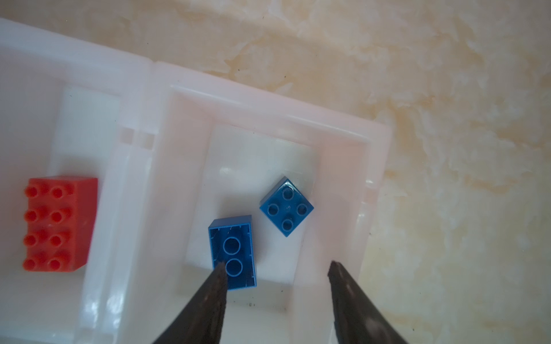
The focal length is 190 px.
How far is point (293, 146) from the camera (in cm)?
17.2
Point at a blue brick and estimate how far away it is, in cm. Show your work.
Position in the image: (230, 235)
Edge pixels: (211, 254), (252, 251)
Span in the image = √((252 − 211)² + (254 − 251)²) = 41 px
Real span ≈ 3.1 cm
Depth = focal length × real span ÷ span in the image = 190 × 3.1 ÷ 41 = 14.4 cm
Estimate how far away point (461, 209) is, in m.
0.19
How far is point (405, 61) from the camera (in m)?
0.18
